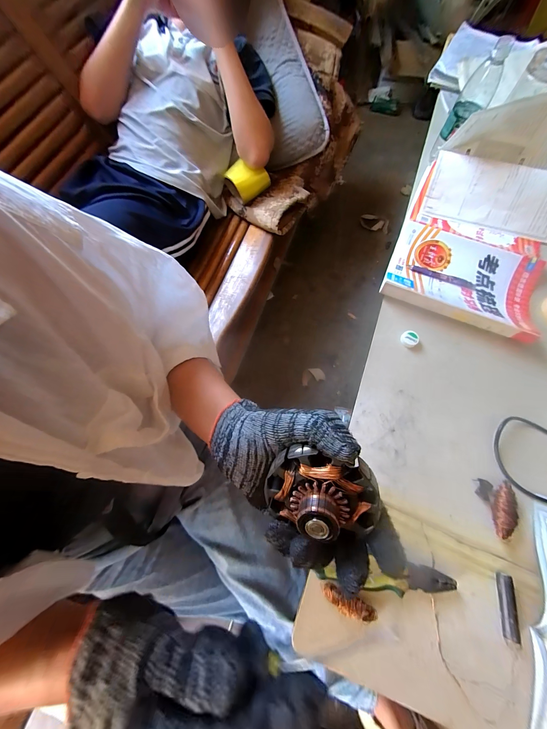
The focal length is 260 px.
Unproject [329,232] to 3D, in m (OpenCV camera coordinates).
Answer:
(0.235, -0.552, 1.074)

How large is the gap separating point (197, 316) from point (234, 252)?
50.4 centimetres

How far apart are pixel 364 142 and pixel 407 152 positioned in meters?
0.234

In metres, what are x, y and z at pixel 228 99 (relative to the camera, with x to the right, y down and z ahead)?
(-0.121, -0.714, 0.685)

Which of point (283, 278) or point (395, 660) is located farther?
point (283, 278)

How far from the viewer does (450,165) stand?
1.876 feet

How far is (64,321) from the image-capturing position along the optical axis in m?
0.185

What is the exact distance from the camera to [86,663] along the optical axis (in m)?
0.164

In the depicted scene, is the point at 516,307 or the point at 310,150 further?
the point at 310,150

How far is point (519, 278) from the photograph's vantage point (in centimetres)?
53.2

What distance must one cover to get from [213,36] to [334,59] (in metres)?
0.747

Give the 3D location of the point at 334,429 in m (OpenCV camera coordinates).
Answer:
(0.039, 0.041, 0.167)

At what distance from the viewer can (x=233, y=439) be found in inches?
8.54

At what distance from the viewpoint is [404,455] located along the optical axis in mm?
448

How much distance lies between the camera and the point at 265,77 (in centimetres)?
69.5

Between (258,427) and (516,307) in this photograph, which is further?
(516,307)

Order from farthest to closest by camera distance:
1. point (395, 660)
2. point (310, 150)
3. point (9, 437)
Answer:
point (310, 150)
point (395, 660)
point (9, 437)

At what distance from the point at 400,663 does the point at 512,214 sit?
85.1 cm

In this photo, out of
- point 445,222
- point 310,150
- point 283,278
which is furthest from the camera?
point 283,278

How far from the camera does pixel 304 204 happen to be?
74.4 centimetres

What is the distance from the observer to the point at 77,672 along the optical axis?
0.164 m

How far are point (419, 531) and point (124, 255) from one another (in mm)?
530

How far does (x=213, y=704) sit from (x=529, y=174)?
917mm
